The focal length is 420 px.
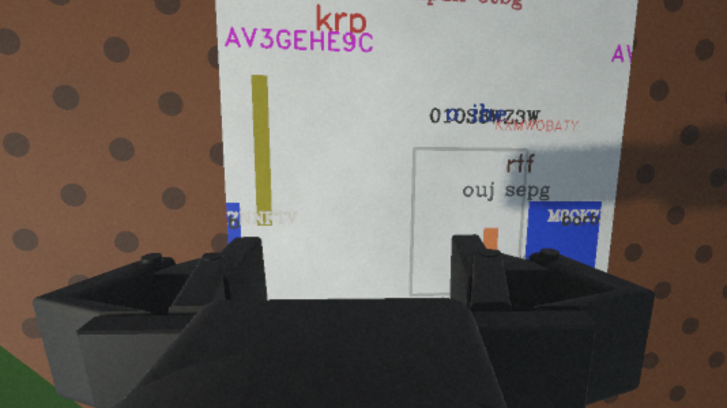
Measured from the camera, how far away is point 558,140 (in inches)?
8.60

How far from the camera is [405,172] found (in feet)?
0.712

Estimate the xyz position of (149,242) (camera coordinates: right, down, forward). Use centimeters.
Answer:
(-10.6, 1.9, 21.7)

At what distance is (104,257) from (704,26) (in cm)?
33.3

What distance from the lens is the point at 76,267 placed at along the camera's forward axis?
0.713 ft

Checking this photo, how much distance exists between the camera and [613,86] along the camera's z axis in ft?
0.705

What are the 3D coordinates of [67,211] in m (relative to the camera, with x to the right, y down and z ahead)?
(-0.142, 0.004, 0.212)

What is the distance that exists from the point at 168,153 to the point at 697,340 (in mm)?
322

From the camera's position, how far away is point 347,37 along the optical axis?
20.4cm

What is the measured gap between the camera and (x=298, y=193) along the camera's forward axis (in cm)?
21.6

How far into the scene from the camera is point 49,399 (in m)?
1.109

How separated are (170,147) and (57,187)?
56 mm

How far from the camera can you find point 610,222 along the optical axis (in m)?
0.228

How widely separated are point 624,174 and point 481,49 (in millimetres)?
107

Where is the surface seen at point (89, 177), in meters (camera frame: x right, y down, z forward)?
(-0.131, -0.013, 0.210)

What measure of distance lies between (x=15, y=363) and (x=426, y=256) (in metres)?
1.287

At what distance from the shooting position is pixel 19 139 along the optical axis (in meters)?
0.205
